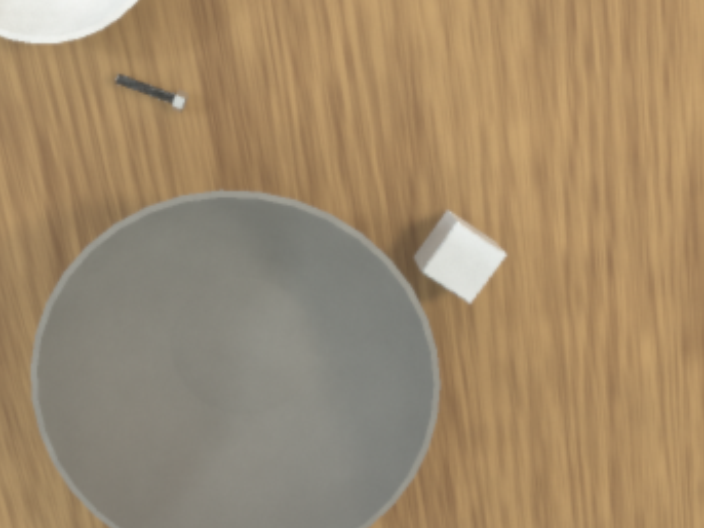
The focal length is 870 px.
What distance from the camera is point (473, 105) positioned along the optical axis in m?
0.443

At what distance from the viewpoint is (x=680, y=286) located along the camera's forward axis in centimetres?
47.4

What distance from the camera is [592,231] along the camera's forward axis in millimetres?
464

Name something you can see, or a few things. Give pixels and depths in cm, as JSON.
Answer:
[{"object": "bowl", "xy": [235, 381], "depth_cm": 47.1}, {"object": "block", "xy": [458, 257], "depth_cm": 43.2}, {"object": "bolt", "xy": [154, 91], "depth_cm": 42.6}]

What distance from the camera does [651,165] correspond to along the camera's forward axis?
1.496ft

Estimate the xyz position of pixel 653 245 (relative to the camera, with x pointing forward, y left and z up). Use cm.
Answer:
(46.7, -15.7, 1.0)

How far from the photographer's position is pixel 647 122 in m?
0.450

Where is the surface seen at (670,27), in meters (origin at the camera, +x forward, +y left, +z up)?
(0.439, -0.155, 0.115)

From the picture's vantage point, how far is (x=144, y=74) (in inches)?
16.91

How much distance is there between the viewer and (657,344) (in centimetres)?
48.2

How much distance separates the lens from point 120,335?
17.66 inches
